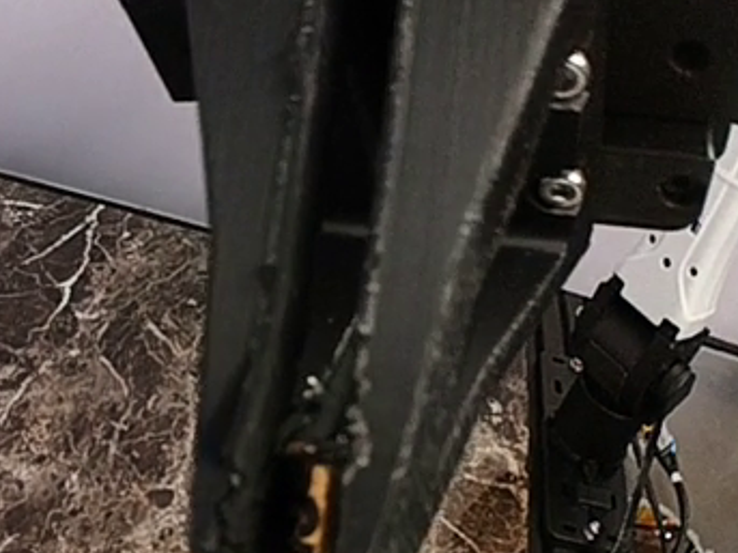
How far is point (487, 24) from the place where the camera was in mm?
70

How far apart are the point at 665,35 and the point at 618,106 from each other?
0.015 meters

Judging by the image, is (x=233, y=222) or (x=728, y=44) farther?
(x=728, y=44)

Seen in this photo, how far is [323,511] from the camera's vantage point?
7.0 cm

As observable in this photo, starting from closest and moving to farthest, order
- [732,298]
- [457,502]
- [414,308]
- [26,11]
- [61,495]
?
[414,308], [61,495], [457,502], [26,11], [732,298]

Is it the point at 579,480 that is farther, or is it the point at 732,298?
the point at 732,298

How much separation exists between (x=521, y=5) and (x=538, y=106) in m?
0.010

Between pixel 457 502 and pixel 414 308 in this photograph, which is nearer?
pixel 414 308

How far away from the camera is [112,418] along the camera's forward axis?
1.524ft

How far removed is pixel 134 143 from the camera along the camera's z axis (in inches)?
28.17

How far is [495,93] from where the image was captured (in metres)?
0.069

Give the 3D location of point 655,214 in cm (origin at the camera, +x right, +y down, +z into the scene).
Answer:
(5.0, -1.1, 12.3)

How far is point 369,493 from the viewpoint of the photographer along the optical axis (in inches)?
2.53

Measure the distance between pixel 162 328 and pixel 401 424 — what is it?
20.06 inches

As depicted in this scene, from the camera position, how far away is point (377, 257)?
0.224 ft

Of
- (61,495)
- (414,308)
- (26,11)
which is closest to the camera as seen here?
(414,308)

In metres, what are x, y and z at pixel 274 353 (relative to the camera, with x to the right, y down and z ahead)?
(-0.009, 0.008, 0.072)

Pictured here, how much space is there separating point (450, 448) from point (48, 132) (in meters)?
0.749

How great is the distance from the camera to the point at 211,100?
7.8 cm

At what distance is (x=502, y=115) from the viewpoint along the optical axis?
6.8 centimetres

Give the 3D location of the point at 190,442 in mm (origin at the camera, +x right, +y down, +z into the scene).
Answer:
(-116, 109, 467)
